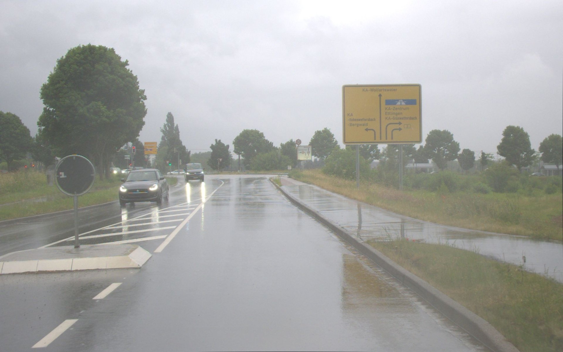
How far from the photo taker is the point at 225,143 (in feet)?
151

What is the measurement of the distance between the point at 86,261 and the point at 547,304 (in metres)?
7.40

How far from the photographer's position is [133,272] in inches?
571

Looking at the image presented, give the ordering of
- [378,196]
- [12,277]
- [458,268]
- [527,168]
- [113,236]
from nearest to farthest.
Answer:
[458,268], [12,277], [113,236], [378,196], [527,168]

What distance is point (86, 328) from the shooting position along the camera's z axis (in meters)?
9.61

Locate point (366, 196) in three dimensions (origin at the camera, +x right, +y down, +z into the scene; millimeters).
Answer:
(3074, 844, 35532)

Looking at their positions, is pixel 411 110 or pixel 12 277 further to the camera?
pixel 411 110

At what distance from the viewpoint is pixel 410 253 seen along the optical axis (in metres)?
16.1

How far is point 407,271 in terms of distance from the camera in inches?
542

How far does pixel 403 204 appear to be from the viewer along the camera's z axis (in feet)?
102

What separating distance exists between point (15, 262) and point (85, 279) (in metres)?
1.27

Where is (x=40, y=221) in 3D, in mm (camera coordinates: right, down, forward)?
(-7534, 1541, 31571)

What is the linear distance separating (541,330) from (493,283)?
9.04ft

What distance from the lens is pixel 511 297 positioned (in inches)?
403

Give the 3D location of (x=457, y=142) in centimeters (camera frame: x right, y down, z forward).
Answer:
(807, -134, 4551)

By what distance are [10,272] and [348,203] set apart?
3219 cm

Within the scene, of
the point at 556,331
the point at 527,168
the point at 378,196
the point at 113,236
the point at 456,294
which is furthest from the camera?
the point at 527,168

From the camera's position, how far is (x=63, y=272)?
14.5 metres

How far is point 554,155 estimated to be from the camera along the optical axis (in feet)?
146

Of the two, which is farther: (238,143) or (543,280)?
(238,143)

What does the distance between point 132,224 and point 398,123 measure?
2056 cm

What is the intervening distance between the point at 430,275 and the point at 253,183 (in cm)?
3285

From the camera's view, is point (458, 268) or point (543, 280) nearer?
point (543, 280)
